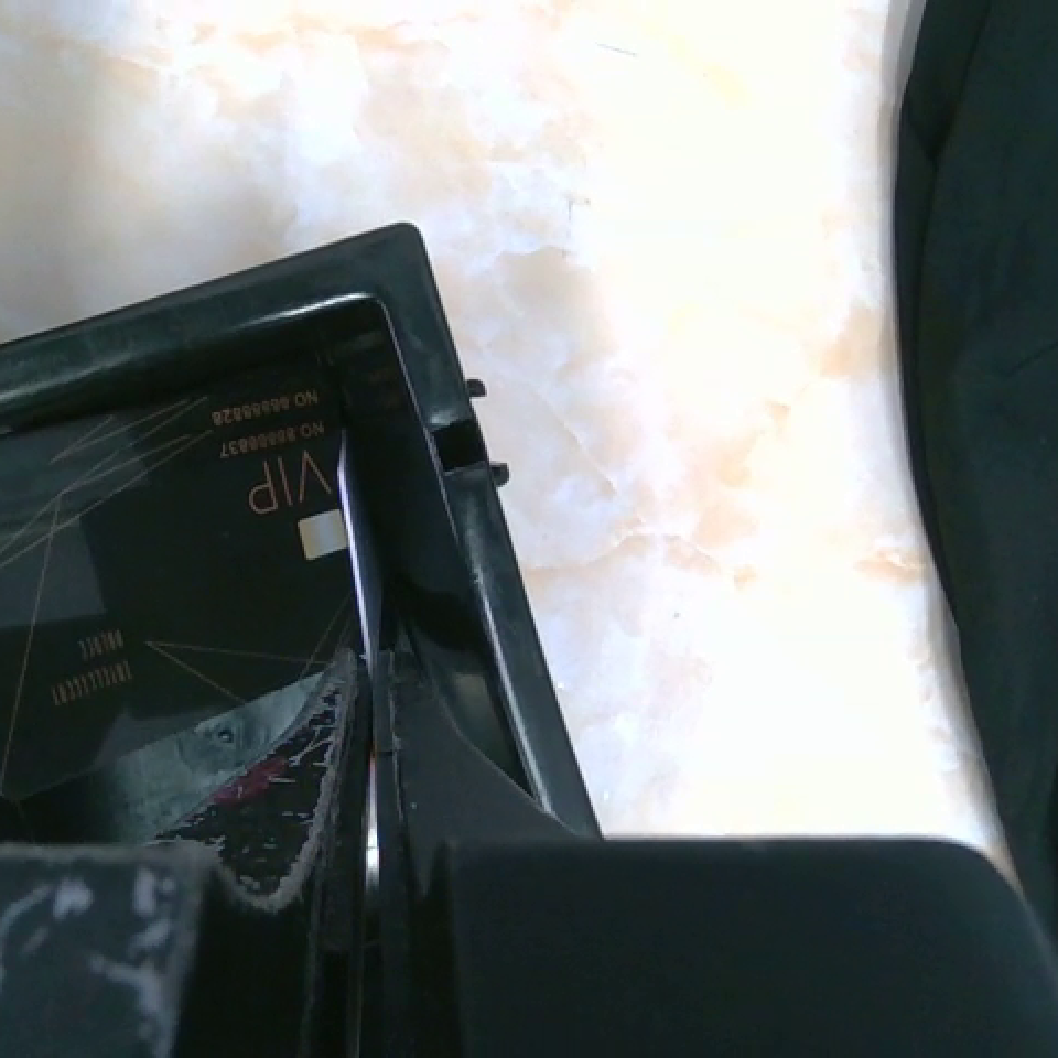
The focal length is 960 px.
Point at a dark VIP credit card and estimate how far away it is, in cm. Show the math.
Location: (126, 530)
Edge pixels: (110, 416), (194, 724)
Size in pixels = sqrt((194 - 110)**2 + (724 - 416)**2) = 319 px
True size ~ 5.6 cm
Depth = focal length * true size / size in pixels = 960 * 5.6 / 319 = 16.9 cm
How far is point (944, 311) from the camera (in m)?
0.236
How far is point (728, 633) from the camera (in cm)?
25.1
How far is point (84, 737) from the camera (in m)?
0.164
